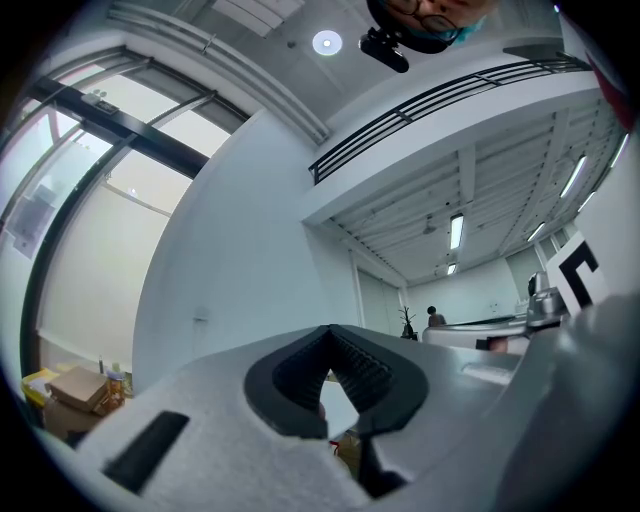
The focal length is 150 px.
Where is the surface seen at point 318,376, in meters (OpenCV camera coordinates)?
(-0.004, 0.086, 0.089)

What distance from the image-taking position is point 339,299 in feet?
6.008

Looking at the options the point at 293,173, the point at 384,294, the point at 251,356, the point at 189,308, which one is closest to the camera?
the point at 251,356

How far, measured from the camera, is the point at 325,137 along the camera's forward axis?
267.6 cm

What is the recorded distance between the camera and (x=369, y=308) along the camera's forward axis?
9.235 ft

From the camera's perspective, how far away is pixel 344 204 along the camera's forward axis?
5.114 ft

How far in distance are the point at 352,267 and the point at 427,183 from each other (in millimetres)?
1595

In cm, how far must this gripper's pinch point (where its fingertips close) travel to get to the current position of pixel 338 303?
176.7

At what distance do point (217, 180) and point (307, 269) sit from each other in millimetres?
1180

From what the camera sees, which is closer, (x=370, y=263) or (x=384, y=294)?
(x=370, y=263)

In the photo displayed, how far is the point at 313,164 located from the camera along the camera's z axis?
231.0 cm

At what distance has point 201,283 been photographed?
76.8 centimetres

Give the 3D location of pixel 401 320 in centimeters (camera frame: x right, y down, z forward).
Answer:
(247.5, 213.2, 429.6)

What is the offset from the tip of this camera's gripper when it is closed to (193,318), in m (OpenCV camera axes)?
(-0.761, 0.318, 0.557)

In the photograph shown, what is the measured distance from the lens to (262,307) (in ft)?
3.422

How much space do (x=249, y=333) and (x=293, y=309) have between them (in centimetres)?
43.4

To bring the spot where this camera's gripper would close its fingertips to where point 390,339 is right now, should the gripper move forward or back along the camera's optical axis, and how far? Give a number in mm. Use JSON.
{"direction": "back", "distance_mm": 30}

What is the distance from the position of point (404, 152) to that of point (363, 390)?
61.62 inches

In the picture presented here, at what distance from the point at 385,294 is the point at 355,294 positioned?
6.728ft

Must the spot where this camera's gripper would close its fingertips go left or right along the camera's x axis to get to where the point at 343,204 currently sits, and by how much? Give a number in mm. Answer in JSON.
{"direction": "right", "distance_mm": 198}

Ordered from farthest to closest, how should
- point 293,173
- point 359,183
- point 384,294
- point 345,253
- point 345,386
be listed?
1. point 384,294
2. point 345,253
3. point 293,173
4. point 359,183
5. point 345,386

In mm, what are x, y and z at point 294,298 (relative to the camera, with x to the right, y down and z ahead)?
(-267, 398, 1306)

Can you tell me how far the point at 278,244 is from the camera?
53.58 inches

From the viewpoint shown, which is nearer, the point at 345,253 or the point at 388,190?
the point at 388,190

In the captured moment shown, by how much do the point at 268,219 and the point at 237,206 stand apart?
1.021 ft

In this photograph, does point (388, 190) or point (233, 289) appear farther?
point (388, 190)

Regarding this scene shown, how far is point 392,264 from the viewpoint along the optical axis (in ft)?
11.865
